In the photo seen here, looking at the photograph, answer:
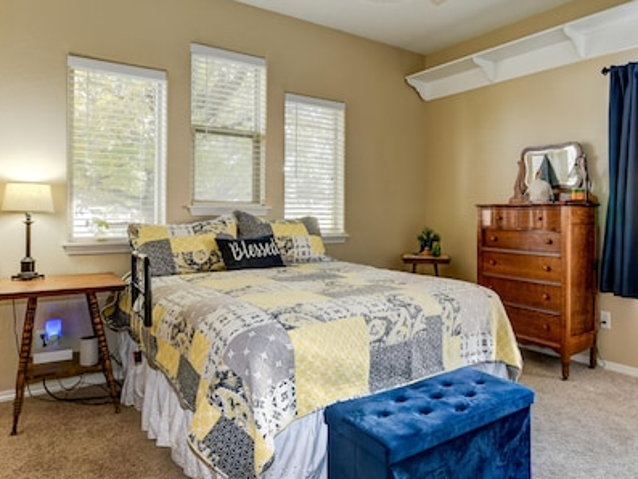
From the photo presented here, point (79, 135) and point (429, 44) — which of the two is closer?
point (79, 135)

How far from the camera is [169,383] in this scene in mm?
2548

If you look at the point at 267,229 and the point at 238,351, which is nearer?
the point at 238,351

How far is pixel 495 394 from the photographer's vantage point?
2.03 meters

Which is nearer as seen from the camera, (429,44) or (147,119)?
(147,119)

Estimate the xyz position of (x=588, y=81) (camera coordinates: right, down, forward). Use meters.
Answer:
(2.15, -1.26, 3.61)

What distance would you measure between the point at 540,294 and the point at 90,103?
3527 mm

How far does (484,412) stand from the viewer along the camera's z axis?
1894mm

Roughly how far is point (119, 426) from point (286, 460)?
4.57 feet

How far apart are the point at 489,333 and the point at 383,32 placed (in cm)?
327

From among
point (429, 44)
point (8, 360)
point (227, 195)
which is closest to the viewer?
point (8, 360)

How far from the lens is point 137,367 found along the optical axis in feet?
10.5

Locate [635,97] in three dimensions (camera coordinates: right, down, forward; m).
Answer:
(2.30, -1.03, 3.25)

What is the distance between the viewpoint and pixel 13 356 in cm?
355

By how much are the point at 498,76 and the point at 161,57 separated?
2912 mm

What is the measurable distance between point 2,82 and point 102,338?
177cm

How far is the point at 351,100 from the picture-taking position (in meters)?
4.80

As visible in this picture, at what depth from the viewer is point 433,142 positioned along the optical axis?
5.23 m

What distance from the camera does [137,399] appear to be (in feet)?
10.6

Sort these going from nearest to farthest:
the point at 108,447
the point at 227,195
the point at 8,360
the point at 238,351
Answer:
the point at 238,351 → the point at 108,447 → the point at 8,360 → the point at 227,195

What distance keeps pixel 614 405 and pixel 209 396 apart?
2.46 m

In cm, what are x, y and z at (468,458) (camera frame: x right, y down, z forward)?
(57, 83, 188)

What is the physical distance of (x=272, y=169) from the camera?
4391 millimetres
